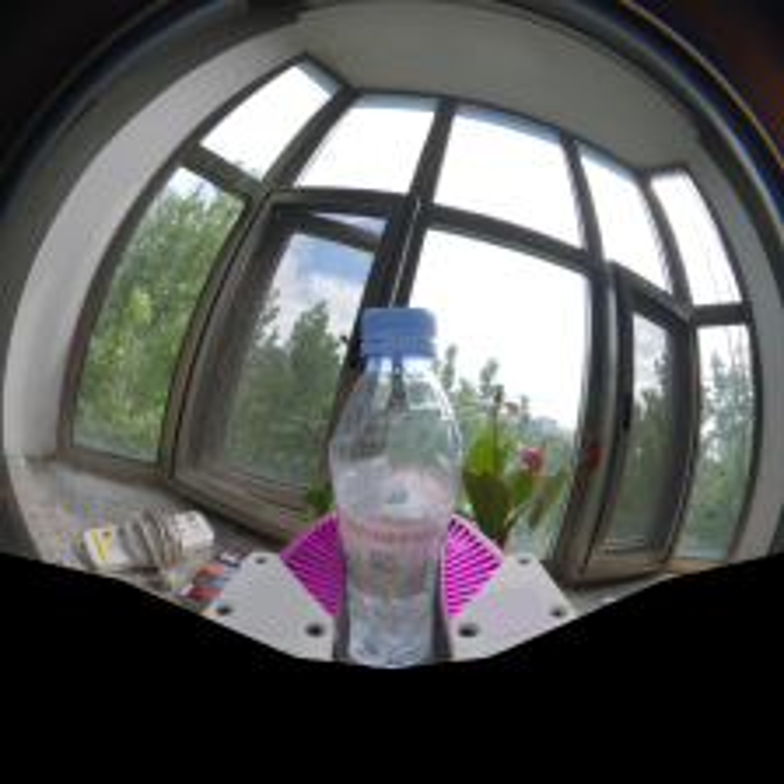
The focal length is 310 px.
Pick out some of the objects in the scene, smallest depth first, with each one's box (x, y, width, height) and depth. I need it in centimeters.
1. green potted plant: [462, 388, 136, 162]; 42.1 cm
2. green potted plant: [304, 483, 32, 39]; 45.3 cm

